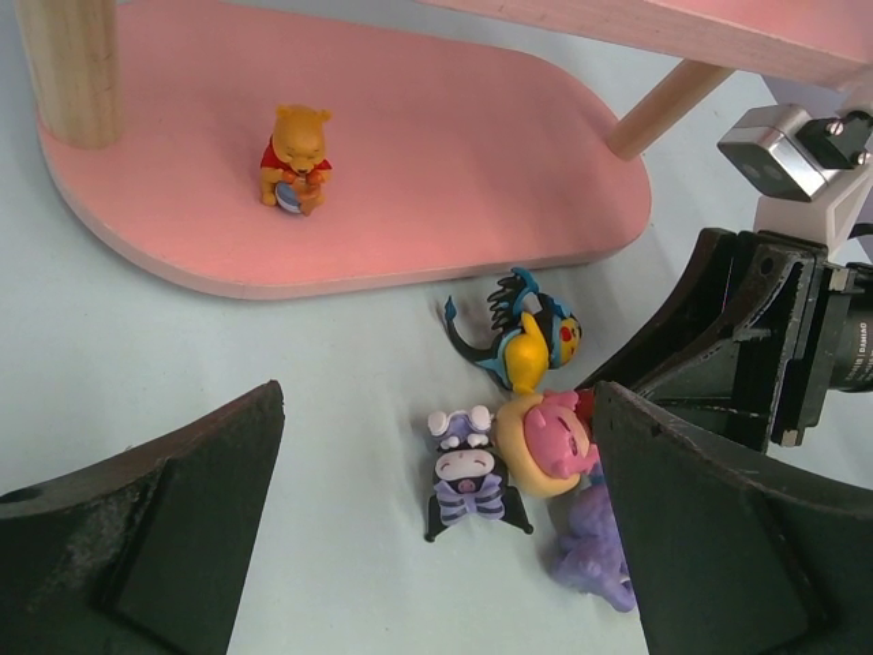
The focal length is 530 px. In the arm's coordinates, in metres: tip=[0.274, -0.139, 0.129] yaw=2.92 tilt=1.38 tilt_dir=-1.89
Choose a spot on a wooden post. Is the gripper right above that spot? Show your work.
Wooden post: at (68, 34)
Where the gripper would land: (323, 480)
Gap right in the picture ~ -0.125 m
Gap up in the picture ~ 0.122 m
Picture right, in the arm's axes = (cos(yaw), sin(yaw)) = (cos(2.92), sin(2.92)) = (-0.976, 0.220)
Picture up, in the arm's axes = (-sin(yaw), cos(yaw)) = (-0.220, -0.976)
Move = gap right * picture right + gap up * picture up = -0.125 * (-0.976, 0.220) + 0.122 * (-0.220, -0.976) = (0.095, -0.147) m
Target = tip + move = (0.274, -0.139) + (0.095, -0.147) = (0.369, -0.286) m
Distance to move = sqrt(0.095**2 + (-0.147)**2) = 0.175 m
Lined up (within 0.02 m)? 0.175 >= 0.02, so no
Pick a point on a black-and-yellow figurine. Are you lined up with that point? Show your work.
Black-and-yellow figurine: at (532, 344)
Where the gripper would land: (323, 480)
Gap right in the picture ~ 0.099 m
Gap up in the picture ~ 0.076 m
Picture right, in the arm's axes = (cos(yaw), sin(yaw)) = (cos(2.92), sin(2.92)) = (-0.976, 0.220)
Picture up, in the arm's axes = (-sin(yaw), cos(yaw)) = (-0.220, -0.976)
Move = gap right * picture right + gap up * picture up = 0.099 * (-0.976, 0.220) + 0.076 * (-0.220, -0.976) = (-0.113, -0.052) m
Target = tip + move = (0.274, -0.139) + (-0.113, -0.052) = (0.161, -0.191) m
Distance to move = sqrt((-0.113)**2 + (-0.052)**2) = 0.124 m
Lined up (within 0.02 m)? 0.124 >= 0.02, so no
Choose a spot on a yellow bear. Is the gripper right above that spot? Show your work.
Yellow bear: at (292, 160)
Where the gripper would land: (323, 480)
Gap right in the picture ~ -0.043 m
Gap up in the picture ~ 0.123 m
Picture right, in the arm's axes = (cos(yaw), sin(yaw)) = (cos(2.92), sin(2.92)) = (-0.976, 0.220)
Picture up, in the arm's axes = (-sin(yaw), cos(yaw)) = (-0.220, -0.976)
Move = gap right * picture right + gap up * picture up = -0.043 * (-0.976, 0.220) + 0.123 * (-0.220, -0.976) = (0.015, -0.130) m
Target = tip + move = (0.274, -0.139) + (0.015, -0.130) = (0.289, -0.269) m
Distance to move = sqrt(0.015**2 + (-0.130)**2) = 0.131 m
Lined up (within 0.02 m)? 0.131 >= 0.02, so no
